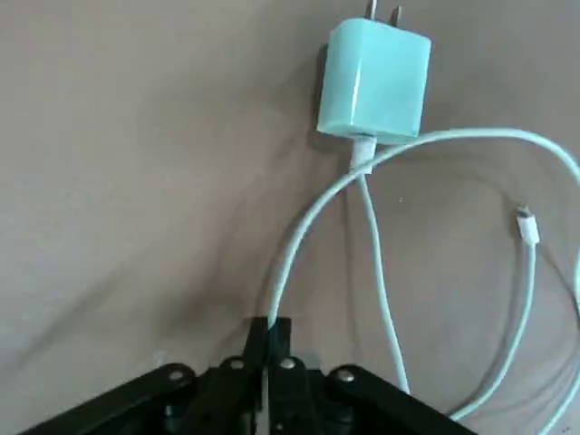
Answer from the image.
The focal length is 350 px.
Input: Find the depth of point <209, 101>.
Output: 149 millimetres
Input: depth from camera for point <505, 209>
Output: 199 millimetres
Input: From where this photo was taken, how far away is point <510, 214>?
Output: 200 millimetres
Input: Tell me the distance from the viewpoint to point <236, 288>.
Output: 162 millimetres
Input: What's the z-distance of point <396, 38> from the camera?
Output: 141 millimetres
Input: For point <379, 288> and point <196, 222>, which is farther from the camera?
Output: Point <379, 288>
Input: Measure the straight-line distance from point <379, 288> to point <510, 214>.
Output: 92 millimetres
